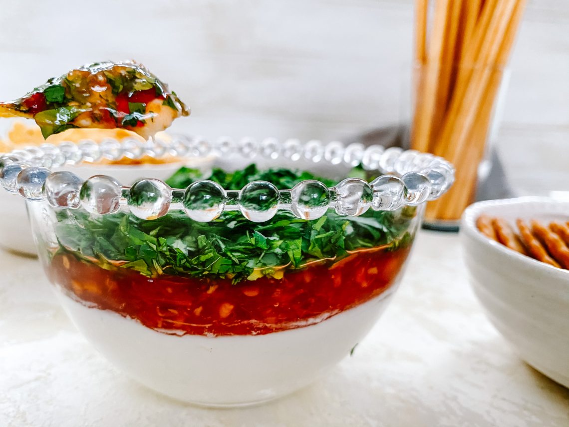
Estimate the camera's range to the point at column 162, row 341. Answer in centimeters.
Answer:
19.7
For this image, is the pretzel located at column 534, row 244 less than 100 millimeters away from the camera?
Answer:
no
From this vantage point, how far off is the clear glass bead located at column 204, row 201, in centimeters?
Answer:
17.2
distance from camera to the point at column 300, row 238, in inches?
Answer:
7.5
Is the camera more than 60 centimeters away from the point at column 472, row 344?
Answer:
no
